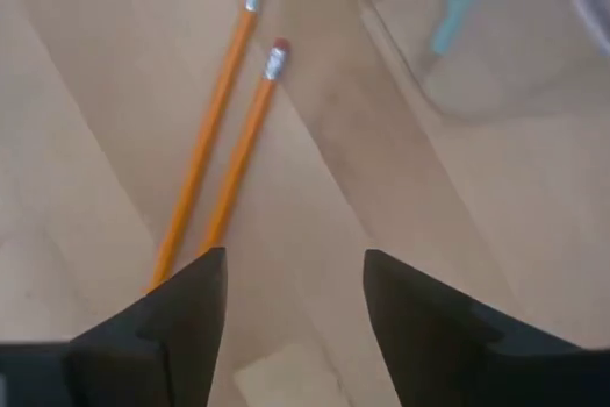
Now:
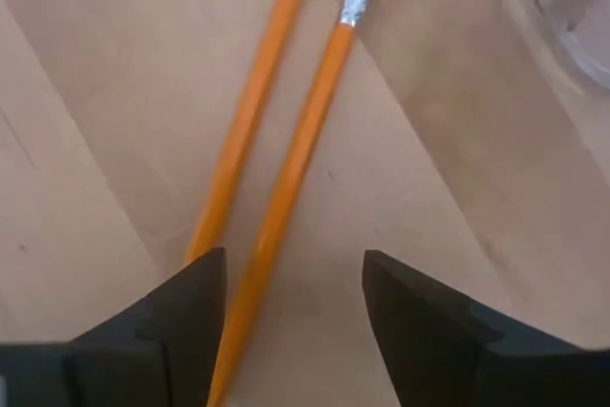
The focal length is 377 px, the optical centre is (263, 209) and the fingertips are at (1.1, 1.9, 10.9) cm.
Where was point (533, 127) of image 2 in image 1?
[399, 142]
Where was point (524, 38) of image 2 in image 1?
[394, 77]
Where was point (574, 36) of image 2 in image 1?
[429, 78]
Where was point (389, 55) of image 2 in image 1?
[300, 92]
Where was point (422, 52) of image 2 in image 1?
[323, 92]
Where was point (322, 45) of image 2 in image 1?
[252, 94]
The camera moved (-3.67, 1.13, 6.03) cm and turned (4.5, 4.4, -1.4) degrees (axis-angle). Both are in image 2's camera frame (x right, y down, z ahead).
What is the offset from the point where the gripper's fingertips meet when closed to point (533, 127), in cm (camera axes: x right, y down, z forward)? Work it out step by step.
Match in image 1: (399, 142)
Lens distortion: small
With the camera's turn undone = (399, 142) rotated by (-4.5, -4.4, 1.4) degrees = (367, 176)
Shift in x = 367 - 533 = -166 px
Pixels from centre = 367 - 263 = 104 px
Depth = (focal length · move right - pixels from centre · move ahead) / shift = (377 · (-3.67) - 104 · 6.03) / (-166) = (-1383.59 - 627.12) / (-166) = -2010.71 / (-166) = 12.1 cm
Right of the camera ≈ 8.8 cm
Down from the camera ≈ -2.7 cm
Offset = (right, down, depth) - fingertips = (8.8, -2.7, 12.1) - (1.1, 1.9, 10.9) = (7.7, -4.6, 1.2) cm
If I closed now, would that point be between the fingertips? no
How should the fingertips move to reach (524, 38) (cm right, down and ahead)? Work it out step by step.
Match in image 1: (394, 77)
Lens distortion: small
With the camera's turn undone = (394, 77) rotated by (-4.5, -4.4, 1.4) degrees = (362, 115)
Shift in x = 362 - 524 = -162 px
Pixels from centre = 362 - 263 = 99 px
Depth = (focal length · move right - pixels from centre · move ahead) / shift = (377 · (-3.67) - 99 · 6.03) / (-162) = (-1383.59 - 596.97) / (-162) = -1980.56 / (-162) = 12.2 cm
Right of the camera ≈ 8.6 cm
Down from the camera ≈ -5.6 cm
Offset = (right, down, depth) - fingertips = (8.6, -5.6, 12.2) - (1.1, 1.9, 10.9) = (7.5, -7.5, 1.3) cm
If I closed now, would that point be between the fingertips? no
